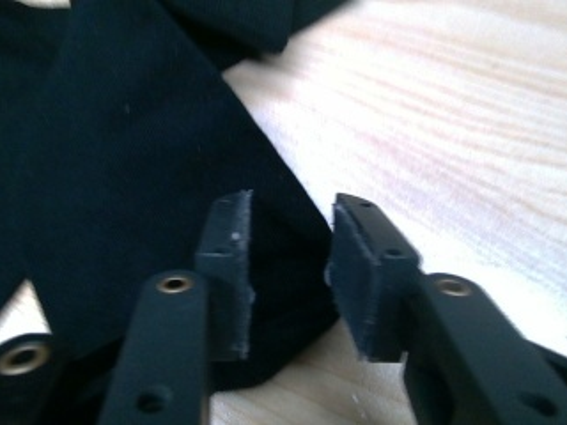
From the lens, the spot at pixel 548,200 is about 11.9 cm away.
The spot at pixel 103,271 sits 10.0 cm from the camera.
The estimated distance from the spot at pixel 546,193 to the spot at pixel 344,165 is 6.0 cm.
